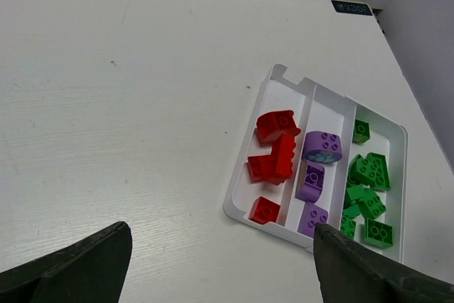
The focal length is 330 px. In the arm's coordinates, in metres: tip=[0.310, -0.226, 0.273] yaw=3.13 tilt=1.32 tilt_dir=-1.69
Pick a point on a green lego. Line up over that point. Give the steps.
Green lego: pixel (377, 233)
Going straight down, the gripper lands at: (142, 294)
Error right in the picture ≈ 0.322 m
Error up in the picture ≈ 0.097 m
Picture right, in the arm's axes = (cos(yaw), sin(yaw)) = (cos(3.13), sin(3.13)) = (-1.000, 0.012)
Picture up, in the arm's axes = (-sin(yaw), cos(yaw)) = (-0.012, -1.000)
Move = error right × picture right + error up × picture up = 0.322 × (-1.000, 0.012) + 0.097 × (-0.012, -1.000) = (-0.323, -0.093) m
Goal = tip + move = (0.310, -0.226) + (-0.323, -0.093) = (-0.013, -0.319) m
Distance to move = √((-0.323)² + (-0.093)²) = 0.336 m
Lined up to begin with (within 0.02 m)? 0.336 ≥ 0.02, so no
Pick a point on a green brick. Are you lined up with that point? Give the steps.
Green brick: pixel (371, 207)
Going straight down, the gripper lands at: (142, 294)
Error right in the picture ≈ 0.322 m
Error up in the picture ≈ 0.140 m
Picture right, in the arm's axes = (cos(yaw), sin(yaw)) = (cos(3.13), sin(3.13)) = (-1.000, 0.012)
Picture up, in the arm's axes = (-sin(yaw), cos(yaw)) = (-0.012, -1.000)
Move = error right × picture right + error up × picture up = 0.322 × (-1.000, 0.012) + 0.140 × (-0.012, -1.000) = (-0.324, -0.136) m
Goal = tip + move = (0.310, -0.226) + (-0.324, -0.136) = (-0.014, -0.362) m
Distance to move = √((-0.324)² + (-0.136)²) = 0.351 m
Lined up (within 0.02 m)? 0.351 ≥ 0.02, so no
